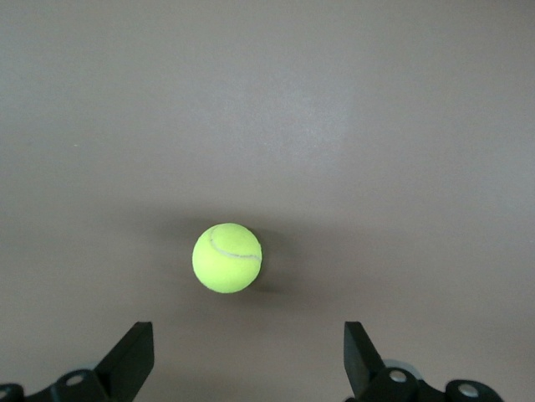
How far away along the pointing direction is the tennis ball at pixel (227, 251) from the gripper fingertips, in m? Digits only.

0.126

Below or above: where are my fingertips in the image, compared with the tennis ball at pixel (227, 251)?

below

